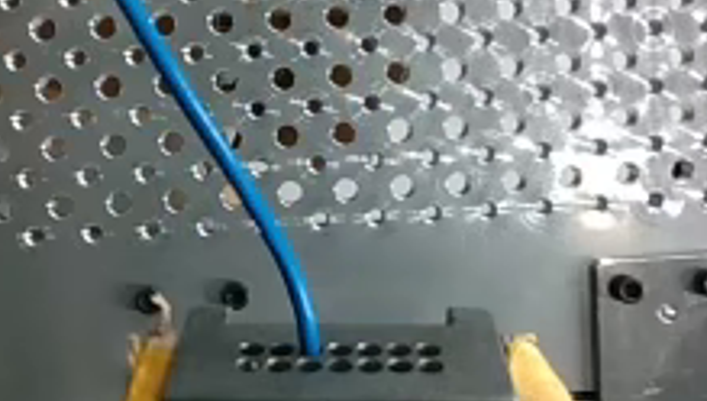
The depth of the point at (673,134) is 0.350 m.
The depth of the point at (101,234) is 0.337 m.
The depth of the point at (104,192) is 0.335 m.
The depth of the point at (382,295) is 0.347 m.
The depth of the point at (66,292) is 0.337 m.
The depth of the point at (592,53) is 0.345 m.
